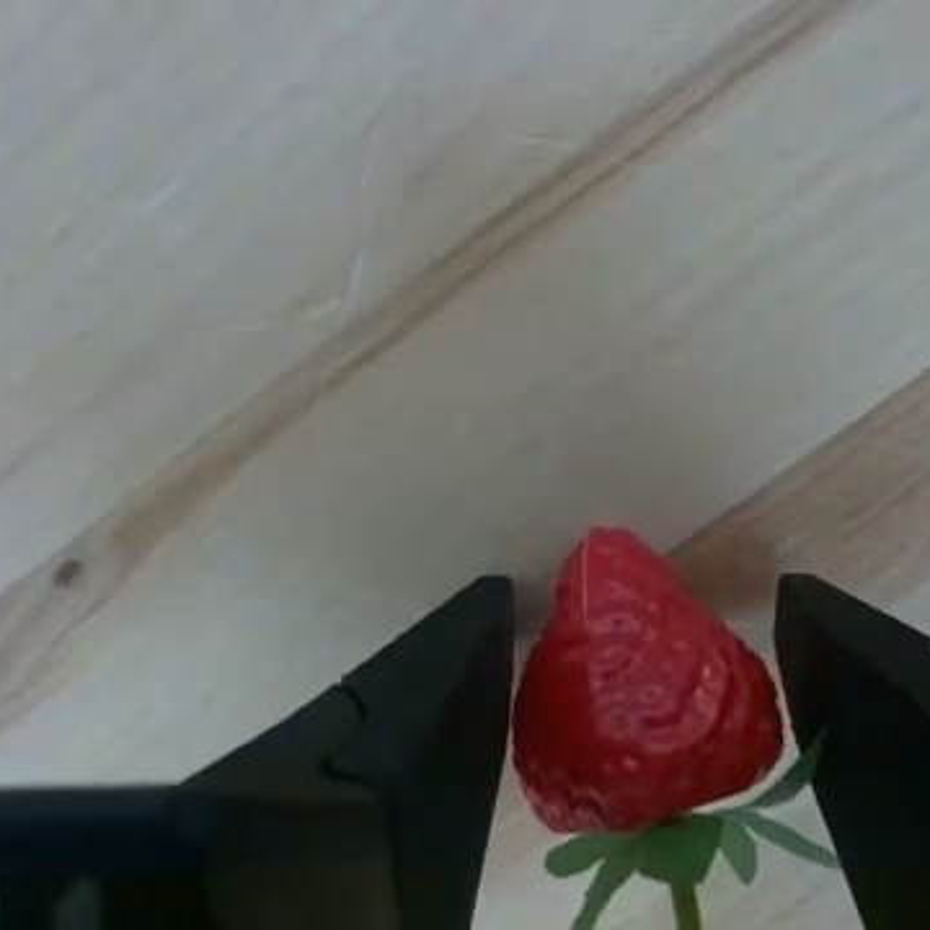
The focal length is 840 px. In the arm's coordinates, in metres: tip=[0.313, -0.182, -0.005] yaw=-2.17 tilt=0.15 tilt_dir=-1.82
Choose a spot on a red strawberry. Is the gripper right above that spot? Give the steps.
Red strawberry: at (647, 724)
Where the gripper would land: (652, 618)
Gap right in the picture ≈ -0.005 m
Gap up in the picture ≈ -0.001 m
Picture right, in the arm's axes = (cos(yaw), sin(yaw)) = (cos(-2.17), sin(-2.17)) = (-0.564, -0.826)
Picture up, in the arm's axes = (-sin(yaw), cos(yaw)) = (0.826, -0.564)
Move = gap right × picture right + gap up × picture up = -0.005 × (-0.564, -0.826) + (-0.001) × (0.826, -0.564) = (0.002, 0.005) m
Target = tip + move = (0.313, -0.182) + (0.002, 0.005) = (0.315, -0.177) m
Length of the move = √(0.002² + 0.005²) = 0.005 m
Lined up (within 0.02 m)? 0.005 < 0.02, so yes
